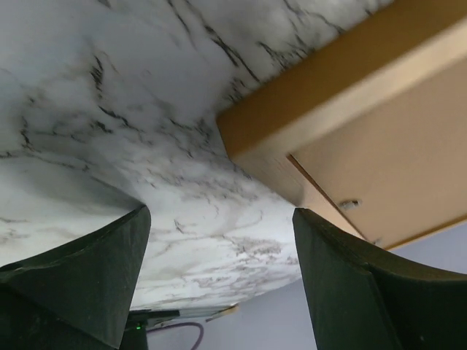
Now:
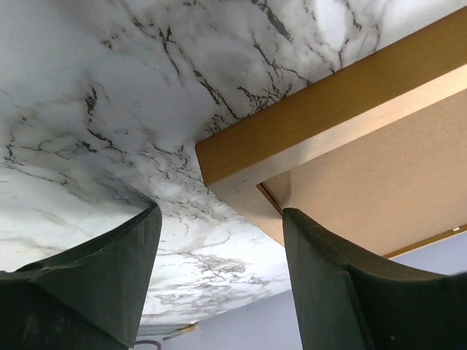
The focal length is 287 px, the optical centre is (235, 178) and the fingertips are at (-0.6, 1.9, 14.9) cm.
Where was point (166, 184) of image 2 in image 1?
[190, 163]
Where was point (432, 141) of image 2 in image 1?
out of view
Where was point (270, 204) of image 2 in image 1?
[304, 178]
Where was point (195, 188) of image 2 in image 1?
[221, 165]
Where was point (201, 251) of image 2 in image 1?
[233, 233]
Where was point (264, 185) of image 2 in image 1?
[295, 157]
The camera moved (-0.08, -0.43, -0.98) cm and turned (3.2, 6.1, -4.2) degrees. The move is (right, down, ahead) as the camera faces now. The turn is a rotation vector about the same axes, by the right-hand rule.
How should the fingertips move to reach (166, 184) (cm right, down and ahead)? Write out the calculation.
In image 1: (190, 163)
Lens distortion: small
Without the rotation = (190, 163) rotated by (-3.2, -6.1, 4.2) degrees = (159, 174)
Disparity in y = 174 − 184 = -10 px
Pixels from centre = 174 − 178 = -4 px
Depth = (focal length × move down − pixels from centre × move ahead) ÷ disparity = (287 × (-0.43) − (-4) × (-0.98)) ÷ (-10) = (-123.41 − 3.92) ÷ (-10) = -127.33 ÷ (-10) = 12.7 cm
Right of the camera = (x − centre x) × depth ÷ focal length = (166 − 235) × 12.7 ÷ 287 = -3.1 cm
Down from the camera = (y − centre y) × depth ÷ focal length = (184 − 178) × 12.7 ÷ 287 = 0.3 cm
Offset = (right, down, depth) − fingertips = (-3.1, 0.3, 12.7) − (-0.6, 1.9, 14.9) = (-2.5, -1.6, -2.2) cm
If I closed now, would that point be between the fingertips? no
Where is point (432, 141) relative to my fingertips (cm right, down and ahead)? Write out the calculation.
In image 1: out of view, so can't triangulate
Estimated depth ≈ 14.4 cm
Right of the camera = (x − centre x) × depth ÷ focal length = (432 − 235) × 14.4 ÷ 287 = 9.9 cm
Down from the camera = (y − centre y) × depth ÷ focal length = (141 − 178) × 14.4 ÷ 287 = -1.9 cm
Offset = (right, down, depth) − fingertips = (9.9, -1.9, 14.4) − (-0.6, 1.9, 14.9) = (10.5, -3.8, -0.5) cm
If I closed now, would that point be between the fingertips? no
